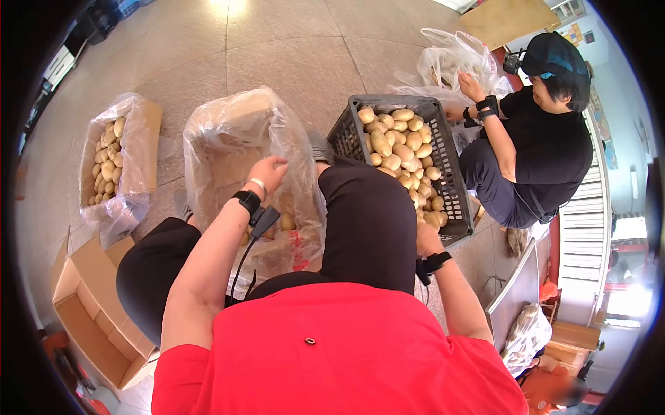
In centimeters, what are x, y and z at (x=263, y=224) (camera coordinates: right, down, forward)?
(-13.9, 2.4, 38.4)

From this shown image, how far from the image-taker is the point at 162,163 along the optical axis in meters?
0.603

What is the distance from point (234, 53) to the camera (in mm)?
676

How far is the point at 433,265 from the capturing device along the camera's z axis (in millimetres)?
441

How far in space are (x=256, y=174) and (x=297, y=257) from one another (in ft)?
0.828

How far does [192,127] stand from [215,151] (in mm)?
125

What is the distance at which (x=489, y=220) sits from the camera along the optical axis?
98.5cm

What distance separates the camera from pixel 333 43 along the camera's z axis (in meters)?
0.786

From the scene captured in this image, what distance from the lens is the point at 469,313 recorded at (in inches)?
13.01

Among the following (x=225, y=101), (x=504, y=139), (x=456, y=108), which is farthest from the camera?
(x=456, y=108)

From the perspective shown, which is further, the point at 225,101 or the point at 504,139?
the point at 225,101

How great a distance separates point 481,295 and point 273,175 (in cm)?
124.7

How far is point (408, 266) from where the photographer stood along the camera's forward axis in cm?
35.6

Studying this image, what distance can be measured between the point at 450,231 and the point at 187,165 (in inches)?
32.80

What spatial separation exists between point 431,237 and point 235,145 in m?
0.651

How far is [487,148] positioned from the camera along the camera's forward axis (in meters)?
0.468

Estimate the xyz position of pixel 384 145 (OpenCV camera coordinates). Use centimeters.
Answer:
(12.3, -17.4, 52.6)

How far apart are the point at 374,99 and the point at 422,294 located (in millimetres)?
811

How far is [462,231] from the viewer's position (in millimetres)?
617

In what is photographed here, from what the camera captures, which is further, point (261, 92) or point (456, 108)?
point (456, 108)

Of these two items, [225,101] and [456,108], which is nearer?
[225,101]

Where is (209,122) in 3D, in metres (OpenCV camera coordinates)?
(-0.349, -0.244, 0.466)

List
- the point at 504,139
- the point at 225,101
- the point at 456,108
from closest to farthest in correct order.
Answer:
the point at 504,139
the point at 225,101
the point at 456,108
